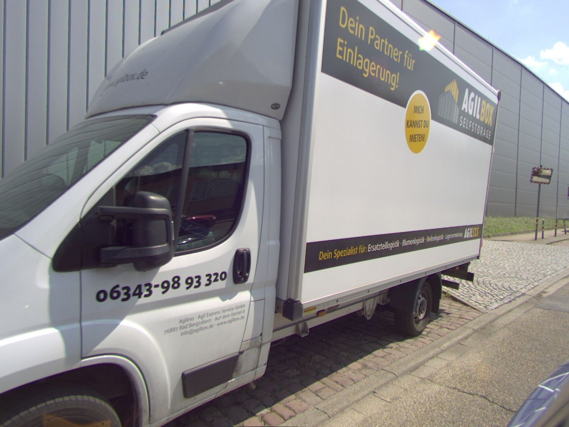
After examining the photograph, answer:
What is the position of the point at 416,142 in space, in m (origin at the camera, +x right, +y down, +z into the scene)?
(1.28, -0.66, 3.51)

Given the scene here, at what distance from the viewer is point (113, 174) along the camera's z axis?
167 cm

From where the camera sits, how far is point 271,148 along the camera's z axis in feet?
7.86

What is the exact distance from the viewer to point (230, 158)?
2.09 metres

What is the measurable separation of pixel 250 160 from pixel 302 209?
513 mm

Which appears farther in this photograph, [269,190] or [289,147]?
[289,147]

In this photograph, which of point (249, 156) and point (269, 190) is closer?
point (249, 156)

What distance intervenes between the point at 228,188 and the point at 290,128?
2.41 ft

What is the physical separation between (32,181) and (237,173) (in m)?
1.96

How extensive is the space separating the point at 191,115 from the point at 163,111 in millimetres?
147

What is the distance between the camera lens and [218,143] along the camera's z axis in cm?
209

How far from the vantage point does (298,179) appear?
98.4 inches

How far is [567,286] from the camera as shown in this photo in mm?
7455

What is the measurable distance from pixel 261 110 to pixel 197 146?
0.59 m

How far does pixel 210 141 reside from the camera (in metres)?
2.01

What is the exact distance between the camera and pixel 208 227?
209 cm

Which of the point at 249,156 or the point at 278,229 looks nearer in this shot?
the point at 249,156

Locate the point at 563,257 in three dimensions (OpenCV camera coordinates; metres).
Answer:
(8.59, 1.32, 11.43)

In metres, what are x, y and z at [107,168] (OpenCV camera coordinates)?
(-0.86, -0.21, 1.68)

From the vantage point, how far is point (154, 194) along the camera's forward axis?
173 centimetres

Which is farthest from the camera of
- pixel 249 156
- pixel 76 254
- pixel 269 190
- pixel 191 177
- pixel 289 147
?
pixel 76 254

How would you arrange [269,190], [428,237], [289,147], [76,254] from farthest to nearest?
1. [428,237]
2. [76,254]
3. [289,147]
4. [269,190]

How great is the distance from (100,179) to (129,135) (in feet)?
0.87
